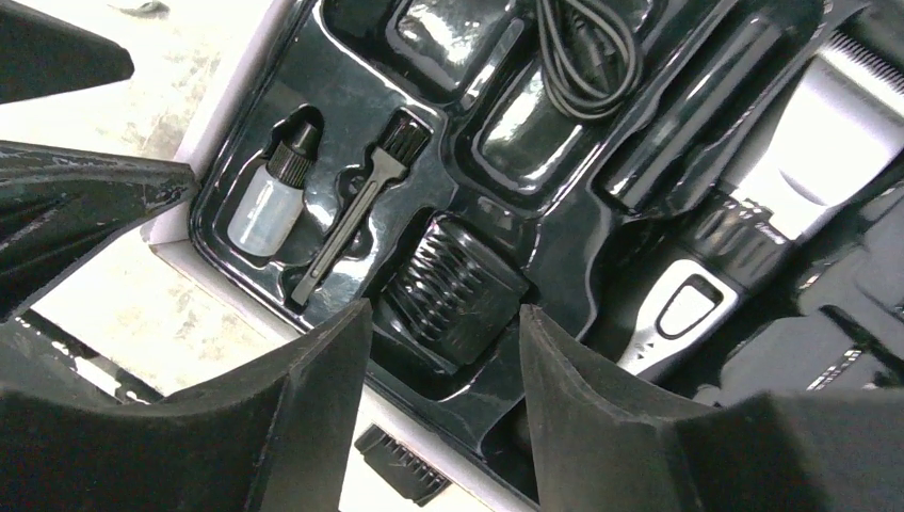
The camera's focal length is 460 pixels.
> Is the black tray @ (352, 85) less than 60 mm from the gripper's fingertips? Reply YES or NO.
NO.
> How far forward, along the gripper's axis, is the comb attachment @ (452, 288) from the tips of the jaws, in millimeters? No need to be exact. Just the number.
15
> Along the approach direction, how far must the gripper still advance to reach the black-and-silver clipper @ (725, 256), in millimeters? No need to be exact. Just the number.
11
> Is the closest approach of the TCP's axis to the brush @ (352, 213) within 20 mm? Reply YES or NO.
NO.
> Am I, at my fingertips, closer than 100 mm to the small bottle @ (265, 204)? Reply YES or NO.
YES.
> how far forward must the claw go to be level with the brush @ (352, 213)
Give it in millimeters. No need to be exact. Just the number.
35
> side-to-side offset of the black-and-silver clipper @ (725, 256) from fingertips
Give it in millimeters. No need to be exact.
right: 89
